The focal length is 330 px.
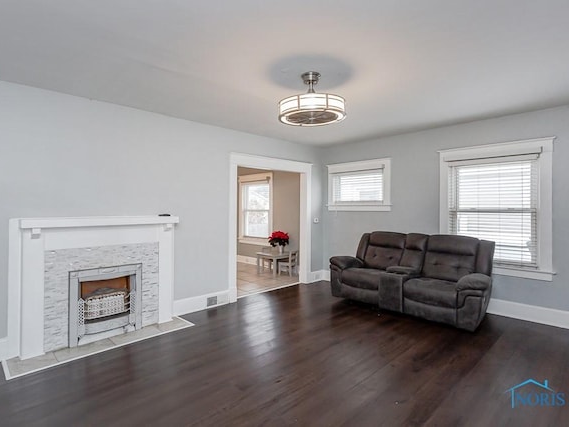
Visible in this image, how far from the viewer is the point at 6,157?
10.4 ft

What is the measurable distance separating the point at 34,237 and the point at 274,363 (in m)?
2.52

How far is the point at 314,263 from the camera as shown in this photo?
6264 millimetres

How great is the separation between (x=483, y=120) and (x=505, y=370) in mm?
3113

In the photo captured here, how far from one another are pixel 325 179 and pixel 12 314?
488 centimetres

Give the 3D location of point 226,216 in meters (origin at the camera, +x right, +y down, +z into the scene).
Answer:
(-0.85, 0.04, 4.87)

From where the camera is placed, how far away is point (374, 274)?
14.5ft

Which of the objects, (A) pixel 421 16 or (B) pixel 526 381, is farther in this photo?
(B) pixel 526 381

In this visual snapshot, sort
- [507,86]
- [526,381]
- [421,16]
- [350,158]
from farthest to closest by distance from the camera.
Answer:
[350,158] → [507,86] → [526,381] → [421,16]

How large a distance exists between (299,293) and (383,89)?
3408 millimetres

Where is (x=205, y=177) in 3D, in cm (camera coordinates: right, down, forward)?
(-110, -50, 463)

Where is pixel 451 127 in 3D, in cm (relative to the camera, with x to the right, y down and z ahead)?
(239, -123, 461)

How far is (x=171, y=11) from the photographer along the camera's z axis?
2021 mm

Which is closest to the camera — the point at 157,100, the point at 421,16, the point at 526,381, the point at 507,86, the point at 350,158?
the point at 421,16

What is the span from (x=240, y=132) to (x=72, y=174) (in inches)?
90.7

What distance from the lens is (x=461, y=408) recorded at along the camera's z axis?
2226 millimetres

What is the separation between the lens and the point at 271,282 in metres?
6.18

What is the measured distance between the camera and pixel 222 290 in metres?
4.81

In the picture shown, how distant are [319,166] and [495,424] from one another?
4914mm

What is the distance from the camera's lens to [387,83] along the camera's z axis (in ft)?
10.1

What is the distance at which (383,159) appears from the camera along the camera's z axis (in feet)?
17.8

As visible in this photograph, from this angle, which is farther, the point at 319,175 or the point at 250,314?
the point at 319,175

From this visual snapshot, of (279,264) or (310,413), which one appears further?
(279,264)
